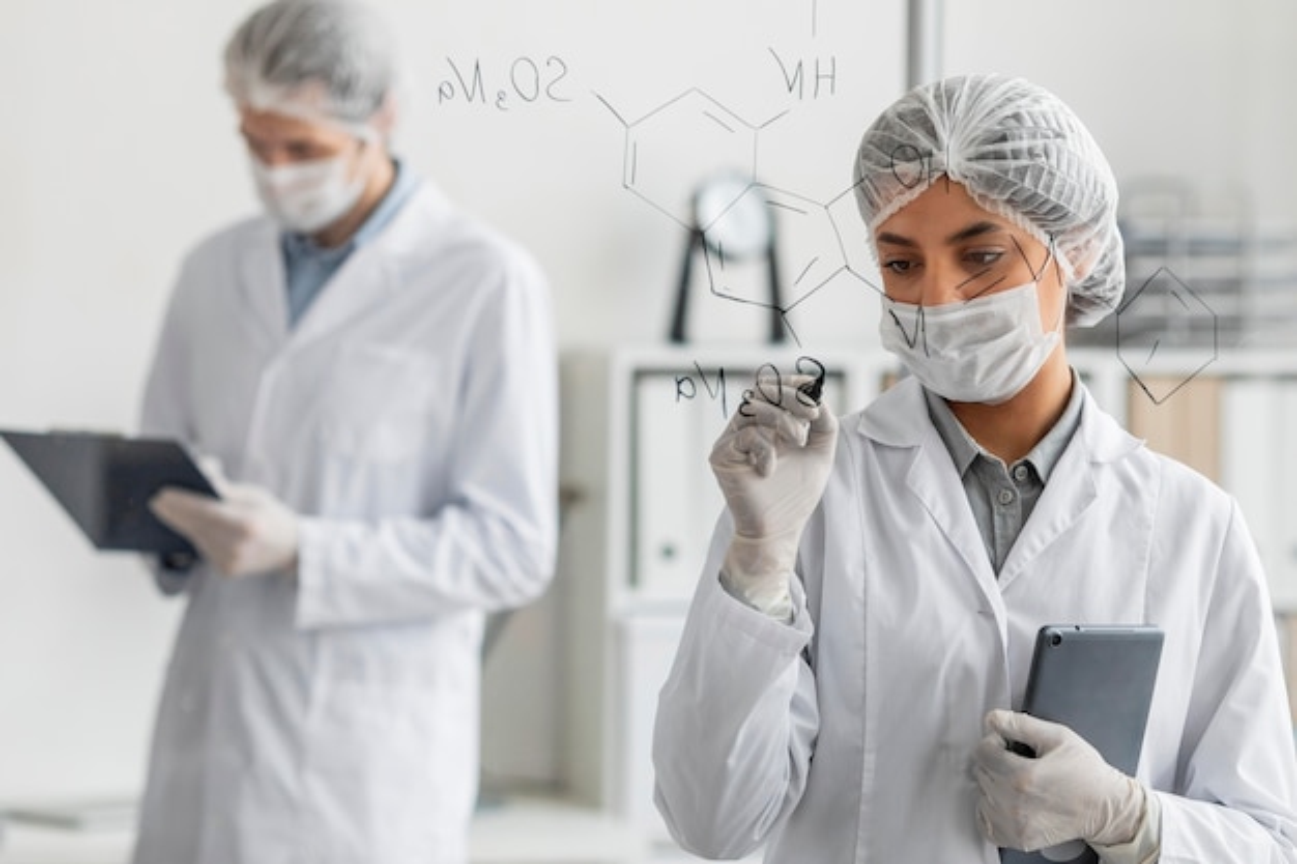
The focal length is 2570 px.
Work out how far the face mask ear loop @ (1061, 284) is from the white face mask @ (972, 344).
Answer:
Roughly 0.10 m
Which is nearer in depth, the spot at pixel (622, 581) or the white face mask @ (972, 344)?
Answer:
The white face mask @ (972, 344)
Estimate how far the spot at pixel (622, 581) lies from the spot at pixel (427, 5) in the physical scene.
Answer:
Roughly 0.70 m
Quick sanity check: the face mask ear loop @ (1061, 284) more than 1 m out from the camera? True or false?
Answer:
True
